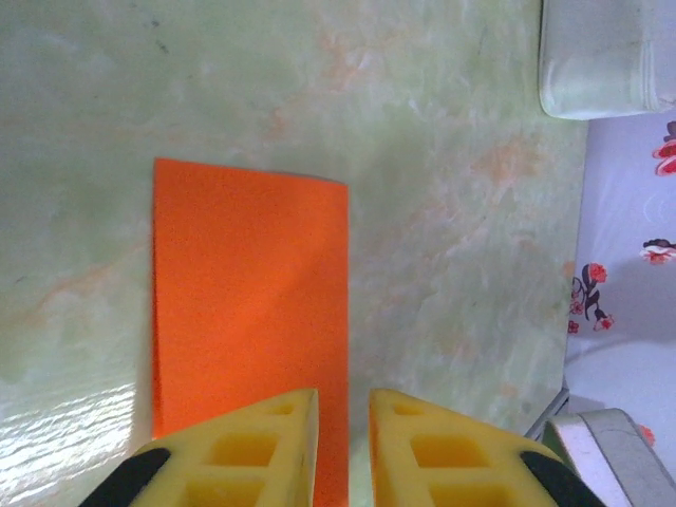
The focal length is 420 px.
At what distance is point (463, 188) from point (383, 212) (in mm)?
100

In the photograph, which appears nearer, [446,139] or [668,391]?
[446,139]

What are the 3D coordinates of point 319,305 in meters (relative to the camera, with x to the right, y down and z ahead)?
(-0.009, 0.026, 0.202)

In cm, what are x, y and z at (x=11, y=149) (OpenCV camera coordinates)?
(-8.7, -2.8, 10.9)

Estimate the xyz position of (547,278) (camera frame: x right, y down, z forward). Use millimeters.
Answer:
(256, 31, 505)

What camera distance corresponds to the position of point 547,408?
58.6 cm

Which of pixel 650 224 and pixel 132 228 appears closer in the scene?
pixel 132 228

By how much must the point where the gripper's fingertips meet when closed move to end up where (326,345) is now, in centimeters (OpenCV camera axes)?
(-0.7, 1.7, 11.4)

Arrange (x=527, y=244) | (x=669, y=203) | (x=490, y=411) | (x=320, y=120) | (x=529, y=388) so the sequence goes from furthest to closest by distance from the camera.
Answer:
(x=669, y=203), (x=529, y=388), (x=527, y=244), (x=490, y=411), (x=320, y=120)

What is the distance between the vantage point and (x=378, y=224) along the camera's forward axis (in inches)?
9.23

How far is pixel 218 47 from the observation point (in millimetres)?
150

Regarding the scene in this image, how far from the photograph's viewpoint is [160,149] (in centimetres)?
13.9

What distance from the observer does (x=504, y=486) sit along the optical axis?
57 mm

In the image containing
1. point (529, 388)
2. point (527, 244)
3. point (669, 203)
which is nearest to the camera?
point (527, 244)

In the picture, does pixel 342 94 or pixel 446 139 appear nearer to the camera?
pixel 342 94

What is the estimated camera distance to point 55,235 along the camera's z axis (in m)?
0.119

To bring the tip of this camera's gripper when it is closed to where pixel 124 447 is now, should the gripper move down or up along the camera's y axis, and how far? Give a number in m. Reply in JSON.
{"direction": "down", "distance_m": 0.036}

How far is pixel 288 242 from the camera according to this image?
18.2 cm

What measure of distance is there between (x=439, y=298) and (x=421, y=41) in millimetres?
169

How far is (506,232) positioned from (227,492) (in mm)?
370

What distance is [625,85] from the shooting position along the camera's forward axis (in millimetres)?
359

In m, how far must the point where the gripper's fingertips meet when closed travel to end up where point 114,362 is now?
0.085

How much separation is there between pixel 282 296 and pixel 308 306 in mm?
18

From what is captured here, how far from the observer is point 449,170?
289 millimetres

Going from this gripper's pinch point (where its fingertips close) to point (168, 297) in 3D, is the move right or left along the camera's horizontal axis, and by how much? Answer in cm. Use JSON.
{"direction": "left", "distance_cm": 6.0}

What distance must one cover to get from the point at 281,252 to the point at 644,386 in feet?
2.166

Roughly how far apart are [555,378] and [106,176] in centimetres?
63.3
